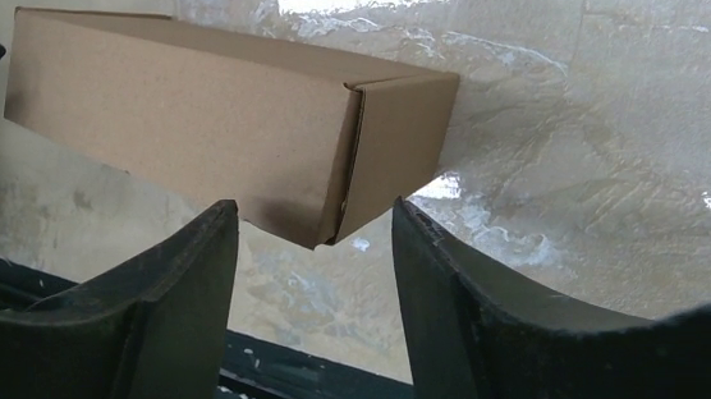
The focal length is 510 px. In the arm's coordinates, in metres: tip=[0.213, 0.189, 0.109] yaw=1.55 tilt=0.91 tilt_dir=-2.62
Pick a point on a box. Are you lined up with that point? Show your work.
Box: at (308, 134)
Where the gripper would land, going straight down: (320, 207)
Gap right in the image ≈ -0.003 m
Gap up in the image ≈ 0.022 m
Image right, in the arm's axes = (cos(yaw), sin(yaw)) = (cos(1.55), sin(1.55)) = (0.021, 1.000)
Image up, in the arm's axes = (-sin(yaw), cos(yaw)) = (-1.000, 0.021)
Move = gap right × image right + gap up × image up = -0.003 × (0.021, 1.000) + 0.022 × (-1.000, 0.021) = (-0.022, -0.003) m
New position = tip + move = (0.213, 0.189) + (-0.022, -0.003) = (0.191, 0.186) m
Length of the move = √((-0.022)² + (-0.003)²) = 0.022 m
Lined up (within 0.02 m)? 0.022 ≥ 0.02, so no
